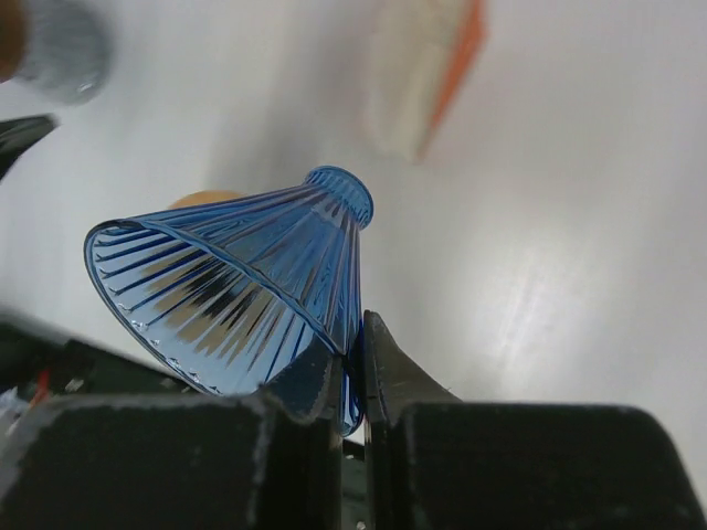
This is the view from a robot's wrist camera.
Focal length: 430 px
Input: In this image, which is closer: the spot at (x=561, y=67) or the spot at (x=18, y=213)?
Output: The spot at (x=561, y=67)
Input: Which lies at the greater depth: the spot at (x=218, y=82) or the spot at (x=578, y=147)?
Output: The spot at (x=218, y=82)
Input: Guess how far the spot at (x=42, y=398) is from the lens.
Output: Roughly 561 millimetres
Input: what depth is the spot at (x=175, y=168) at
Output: Roughly 467 millimetres
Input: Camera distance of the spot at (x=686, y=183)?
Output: Roughly 358 millimetres
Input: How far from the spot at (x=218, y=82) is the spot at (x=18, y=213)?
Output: Roughly 319 millimetres
